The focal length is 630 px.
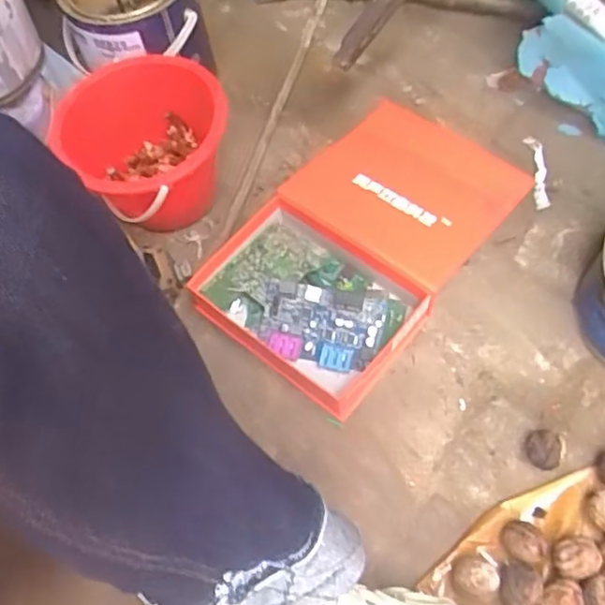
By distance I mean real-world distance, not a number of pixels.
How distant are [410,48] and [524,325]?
42.8 cm

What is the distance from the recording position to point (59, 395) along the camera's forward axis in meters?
0.207

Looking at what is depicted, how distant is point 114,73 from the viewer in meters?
0.730

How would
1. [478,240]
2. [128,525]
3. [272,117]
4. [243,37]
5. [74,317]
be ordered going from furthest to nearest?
[243,37] > [272,117] > [478,240] > [128,525] > [74,317]

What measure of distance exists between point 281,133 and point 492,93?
0.274 meters

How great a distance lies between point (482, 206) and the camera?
2.202 ft

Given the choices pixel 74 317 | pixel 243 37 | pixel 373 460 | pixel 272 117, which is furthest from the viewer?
pixel 243 37

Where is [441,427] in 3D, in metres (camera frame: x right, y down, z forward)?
(0.135, 0.122, 0.616)

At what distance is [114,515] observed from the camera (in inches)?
10.34

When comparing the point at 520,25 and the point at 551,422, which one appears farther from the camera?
the point at 520,25

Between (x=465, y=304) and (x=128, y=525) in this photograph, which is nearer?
(x=128, y=525)

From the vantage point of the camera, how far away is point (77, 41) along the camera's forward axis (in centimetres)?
74.2

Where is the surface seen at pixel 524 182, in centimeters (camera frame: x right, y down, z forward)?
(24.0, -13.0, 68.4)

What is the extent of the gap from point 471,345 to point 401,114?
0.290 m

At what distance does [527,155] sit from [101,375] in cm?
66.6

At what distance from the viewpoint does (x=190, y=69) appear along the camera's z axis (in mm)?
690

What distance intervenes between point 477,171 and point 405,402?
0.261 m

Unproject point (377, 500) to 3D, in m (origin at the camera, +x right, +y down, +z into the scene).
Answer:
(0.070, 0.184, 0.590)

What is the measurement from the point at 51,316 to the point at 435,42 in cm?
79.0

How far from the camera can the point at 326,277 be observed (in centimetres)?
69.3

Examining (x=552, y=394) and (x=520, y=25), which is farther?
(x=520, y=25)

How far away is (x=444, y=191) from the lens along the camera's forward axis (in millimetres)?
685

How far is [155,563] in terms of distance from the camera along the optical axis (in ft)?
0.999
